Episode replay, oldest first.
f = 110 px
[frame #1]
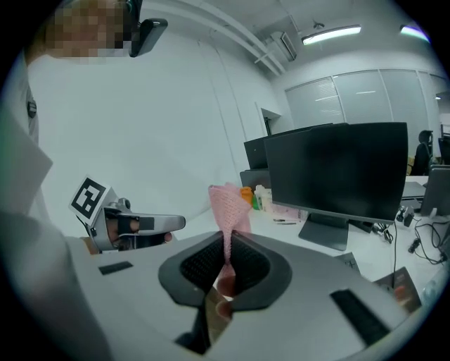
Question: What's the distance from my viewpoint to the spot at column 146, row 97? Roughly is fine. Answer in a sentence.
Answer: The camera is separated from the spot at column 146, row 97 by 55 cm.

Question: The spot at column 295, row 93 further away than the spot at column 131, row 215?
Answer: Yep.

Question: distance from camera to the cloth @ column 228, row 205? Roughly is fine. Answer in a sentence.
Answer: The depth at the cloth @ column 228, row 205 is 10 cm.

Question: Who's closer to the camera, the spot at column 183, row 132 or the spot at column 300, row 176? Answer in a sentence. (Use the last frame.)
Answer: Of the spot at column 183, row 132 and the spot at column 300, row 176, the one in front from the camera's view is the spot at column 300, row 176.

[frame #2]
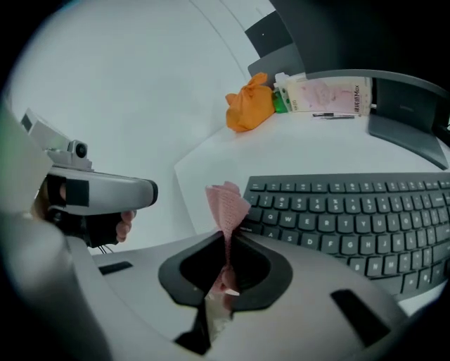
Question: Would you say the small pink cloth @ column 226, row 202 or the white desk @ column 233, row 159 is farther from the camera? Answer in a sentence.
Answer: Between the white desk @ column 233, row 159 and the small pink cloth @ column 226, row 202, the one that lies farther from the camera is the white desk.

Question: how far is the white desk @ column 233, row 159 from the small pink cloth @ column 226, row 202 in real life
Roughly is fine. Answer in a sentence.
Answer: A straight line from the small pink cloth @ column 226, row 202 to the white desk @ column 233, row 159 would be 20 cm long.

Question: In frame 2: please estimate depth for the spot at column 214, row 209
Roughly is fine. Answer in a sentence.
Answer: The picture puts the spot at column 214, row 209 at a depth of 11 cm.

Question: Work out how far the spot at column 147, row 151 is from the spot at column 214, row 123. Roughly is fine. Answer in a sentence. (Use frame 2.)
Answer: The estimated distance from the spot at column 214, row 123 to the spot at column 147, row 151 is 44 cm.

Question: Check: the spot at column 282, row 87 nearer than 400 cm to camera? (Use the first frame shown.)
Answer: Yep.

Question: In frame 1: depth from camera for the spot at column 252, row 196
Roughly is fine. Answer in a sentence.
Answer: The spot at column 252, row 196 lies at roughly 72 cm from the camera.

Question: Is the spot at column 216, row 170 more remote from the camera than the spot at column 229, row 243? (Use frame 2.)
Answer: Yep.

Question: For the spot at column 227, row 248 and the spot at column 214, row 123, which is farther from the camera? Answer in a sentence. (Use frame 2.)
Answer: Comparing how far the spot at column 227, row 248 and the spot at column 214, row 123 are from the camera, the farther is the spot at column 214, row 123.

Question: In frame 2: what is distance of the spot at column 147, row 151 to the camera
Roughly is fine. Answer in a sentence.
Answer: Looking through the camera, the spot at column 147, row 151 is about 52 cm away.

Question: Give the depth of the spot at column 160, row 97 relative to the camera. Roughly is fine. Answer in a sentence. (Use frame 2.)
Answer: The picture puts the spot at column 160, row 97 at a depth of 45 cm.

